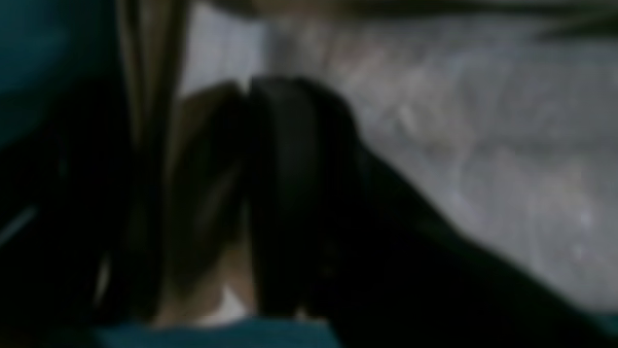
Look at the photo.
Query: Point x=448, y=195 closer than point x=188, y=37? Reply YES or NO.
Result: NO
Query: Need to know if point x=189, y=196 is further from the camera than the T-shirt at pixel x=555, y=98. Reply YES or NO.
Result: NO
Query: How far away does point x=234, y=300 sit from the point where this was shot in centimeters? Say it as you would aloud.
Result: Twelve centimetres
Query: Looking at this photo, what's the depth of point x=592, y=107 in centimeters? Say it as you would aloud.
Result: Fifteen centimetres
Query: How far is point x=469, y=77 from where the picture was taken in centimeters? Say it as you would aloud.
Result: Fourteen centimetres
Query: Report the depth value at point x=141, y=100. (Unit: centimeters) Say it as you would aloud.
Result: Eleven centimetres
